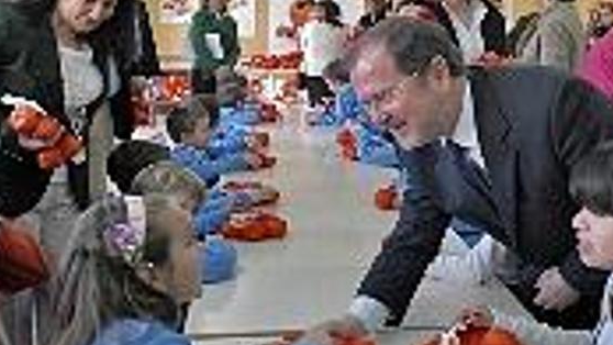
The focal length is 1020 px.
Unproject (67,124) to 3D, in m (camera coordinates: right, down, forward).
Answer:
(-0.58, -0.12, 2.49)

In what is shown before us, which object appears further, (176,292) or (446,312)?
(446,312)

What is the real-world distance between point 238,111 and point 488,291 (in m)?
3.23

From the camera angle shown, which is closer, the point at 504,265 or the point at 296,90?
the point at 504,265

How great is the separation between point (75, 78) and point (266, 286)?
2.69 ft

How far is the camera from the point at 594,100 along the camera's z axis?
1.78 metres

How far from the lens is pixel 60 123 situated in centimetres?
232

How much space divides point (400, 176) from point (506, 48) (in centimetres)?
105

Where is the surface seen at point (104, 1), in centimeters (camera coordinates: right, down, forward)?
(-48, -41, 243)

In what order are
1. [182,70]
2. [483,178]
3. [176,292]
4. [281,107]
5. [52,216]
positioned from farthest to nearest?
[182,70]
[281,107]
[52,216]
[483,178]
[176,292]

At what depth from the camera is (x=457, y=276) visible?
213 cm

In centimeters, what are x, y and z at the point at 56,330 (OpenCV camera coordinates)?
(-34, 22, 141)

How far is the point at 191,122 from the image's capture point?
3618 mm

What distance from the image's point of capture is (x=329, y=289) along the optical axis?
2096 millimetres

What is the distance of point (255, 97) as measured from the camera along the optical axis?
596cm

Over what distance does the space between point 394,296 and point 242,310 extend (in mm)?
302

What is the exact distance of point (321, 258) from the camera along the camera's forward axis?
7.68 feet

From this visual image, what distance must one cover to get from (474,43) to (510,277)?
172 cm

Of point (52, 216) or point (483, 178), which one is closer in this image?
point (483, 178)

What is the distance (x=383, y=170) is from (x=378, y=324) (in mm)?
1868

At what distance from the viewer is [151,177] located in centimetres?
228

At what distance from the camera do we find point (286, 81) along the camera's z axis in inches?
294

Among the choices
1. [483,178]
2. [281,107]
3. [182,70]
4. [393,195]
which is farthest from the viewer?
[182,70]
